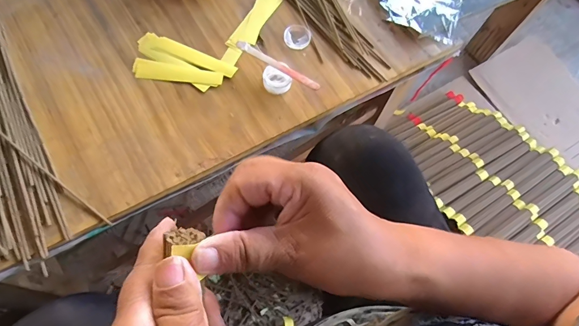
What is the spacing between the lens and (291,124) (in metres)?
0.448

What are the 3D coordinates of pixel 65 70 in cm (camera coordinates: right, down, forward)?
(-28.4, -11.8, 44.3)

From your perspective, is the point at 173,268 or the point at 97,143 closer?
the point at 173,268

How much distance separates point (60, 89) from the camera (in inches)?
16.95

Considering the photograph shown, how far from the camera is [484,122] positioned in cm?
86.4

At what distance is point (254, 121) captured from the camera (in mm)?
445

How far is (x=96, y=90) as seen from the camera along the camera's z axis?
1.429 feet

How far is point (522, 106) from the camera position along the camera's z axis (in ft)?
3.387

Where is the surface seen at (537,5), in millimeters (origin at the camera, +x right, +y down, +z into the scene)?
(605, -384, 844)

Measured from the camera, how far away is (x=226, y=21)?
1.647ft

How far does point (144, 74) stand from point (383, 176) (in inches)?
12.89

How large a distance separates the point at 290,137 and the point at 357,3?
0.758 feet

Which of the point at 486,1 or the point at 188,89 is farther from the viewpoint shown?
the point at 486,1

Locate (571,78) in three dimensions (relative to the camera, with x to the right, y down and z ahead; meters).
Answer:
(0.879, -0.263, 1.079)

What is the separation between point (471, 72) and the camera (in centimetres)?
105.2

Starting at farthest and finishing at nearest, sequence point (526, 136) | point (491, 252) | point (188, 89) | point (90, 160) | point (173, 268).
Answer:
1. point (526, 136)
2. point (188, 89)
3. point (90, 160)
4. point (491, 252)
5. point (173, 268)

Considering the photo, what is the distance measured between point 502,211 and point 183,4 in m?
0.711

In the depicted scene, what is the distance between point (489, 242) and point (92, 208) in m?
0.376

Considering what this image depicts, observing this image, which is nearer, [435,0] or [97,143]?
[97,143]

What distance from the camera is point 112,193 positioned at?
0.386m

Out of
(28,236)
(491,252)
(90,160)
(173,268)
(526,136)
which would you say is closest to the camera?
(173,268)

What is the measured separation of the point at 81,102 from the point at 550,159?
0.889m

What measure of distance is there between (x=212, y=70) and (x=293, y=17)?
0.148 metres
